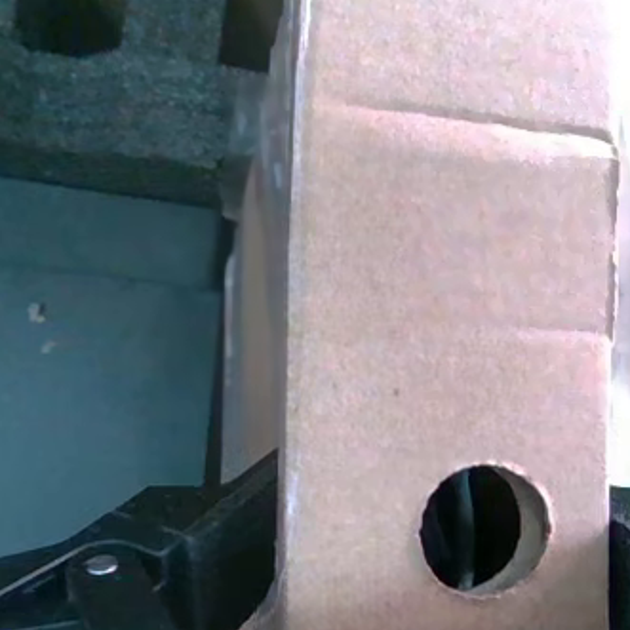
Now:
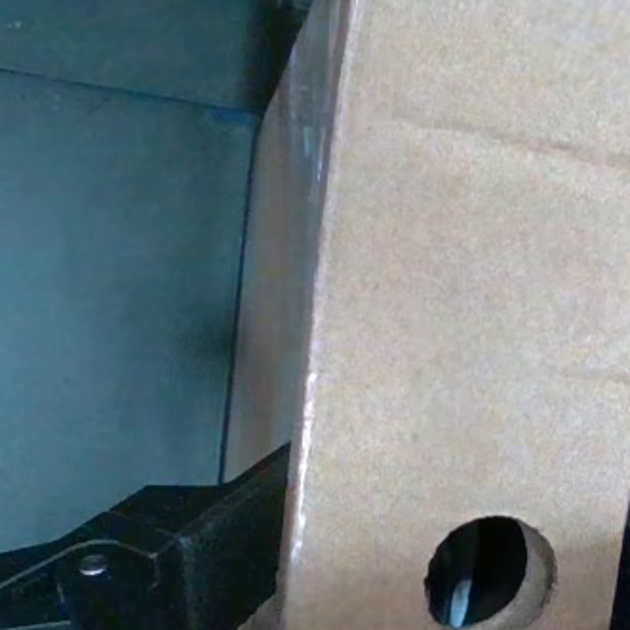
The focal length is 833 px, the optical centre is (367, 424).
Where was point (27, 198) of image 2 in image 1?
[83, 340]
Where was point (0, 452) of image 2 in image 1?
[61, 494]
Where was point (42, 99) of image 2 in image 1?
[94, 283]
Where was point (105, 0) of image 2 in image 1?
[131, 229]
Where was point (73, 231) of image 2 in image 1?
[110, 358]
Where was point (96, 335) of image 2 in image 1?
[122, 422]
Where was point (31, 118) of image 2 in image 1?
[87, 294]
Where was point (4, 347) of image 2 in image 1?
[66, 429]
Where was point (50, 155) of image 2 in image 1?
[98, 314]
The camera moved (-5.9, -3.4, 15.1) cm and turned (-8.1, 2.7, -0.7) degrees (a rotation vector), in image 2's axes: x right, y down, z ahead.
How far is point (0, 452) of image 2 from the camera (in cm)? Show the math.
Same point in image 1: (61, 494)
Lens distortion: small
Without the rotation = (61, 494) rotated by (8.1, -2.7, 0.7) degrees = (16, 372)
Parallax in y = 372 - 452 = -80 px
Pixels from centre = 372 - 424 = -52 px
Depth = (focal length * move down - pixels from centre * move ahead) / parallax = (833 * (-3.4) - (-52) * 15.1) / (-80) = (-2832.2 - (-785.2)) / (-80) = -2047 / (-80) = 25.6 cm
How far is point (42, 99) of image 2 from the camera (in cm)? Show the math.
Same point in image 1: (94, 283)
Lens distortion: small
Without the rotation = (94, 283) rotated by (8.1, -2.7, 0.7) degrees = (42, 151)
Parallax in y = 151 - 99 = 52 px
Pixels from centre = 151 - 424 = -273 px
Depth = (focal length * move down - pixels from centre * move ahead) / parallax = (833 * (-3.4) - (-273) * 15.1) / 52 = (-2832.2 - (-4122.3)) / 52 = 1290.1 / 52 = 24.8 cm
